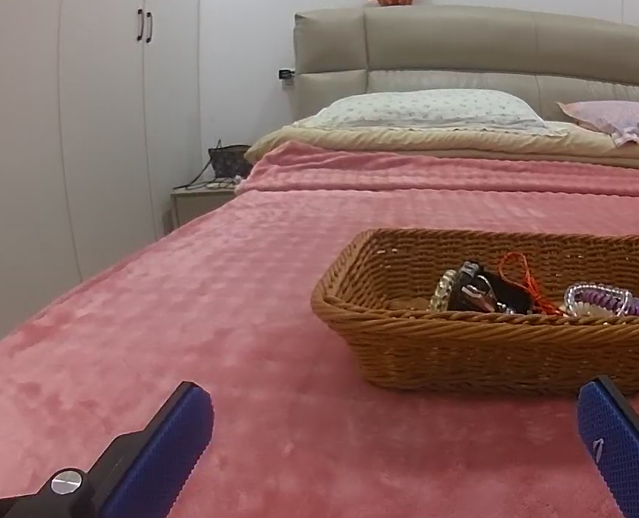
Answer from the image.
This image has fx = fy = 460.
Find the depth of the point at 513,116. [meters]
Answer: Approximately 1.139 m.
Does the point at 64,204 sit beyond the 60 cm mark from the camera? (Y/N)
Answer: Y
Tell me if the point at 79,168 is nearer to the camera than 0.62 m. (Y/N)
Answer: N
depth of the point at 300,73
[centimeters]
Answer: Estimated at 175.3 cm.
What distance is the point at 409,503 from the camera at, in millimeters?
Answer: The point at 409,503 sits about 183 mm away.
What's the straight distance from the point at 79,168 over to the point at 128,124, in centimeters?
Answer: About 32.1 cm, straight-line.
